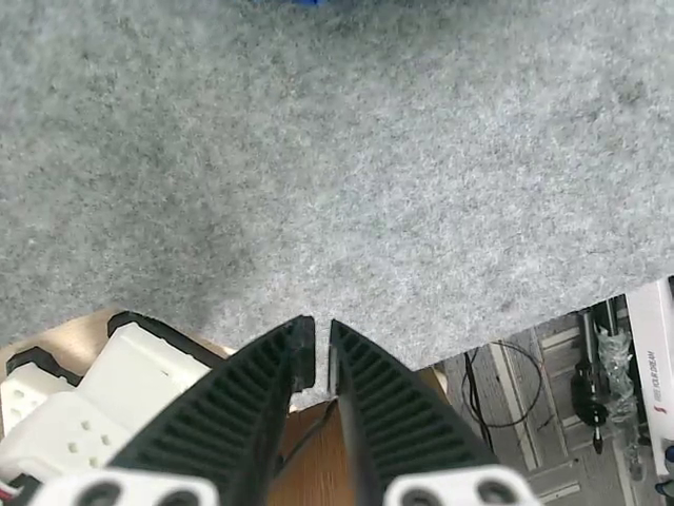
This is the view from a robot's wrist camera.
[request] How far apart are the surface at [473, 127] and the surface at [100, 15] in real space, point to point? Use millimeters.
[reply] 163
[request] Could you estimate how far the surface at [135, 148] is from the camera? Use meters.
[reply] 0.209
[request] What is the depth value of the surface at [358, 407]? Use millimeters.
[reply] 97
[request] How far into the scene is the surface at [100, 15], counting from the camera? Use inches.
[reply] 7.5
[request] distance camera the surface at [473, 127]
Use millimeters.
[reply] 218
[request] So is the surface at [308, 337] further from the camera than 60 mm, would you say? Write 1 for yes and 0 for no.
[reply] 1
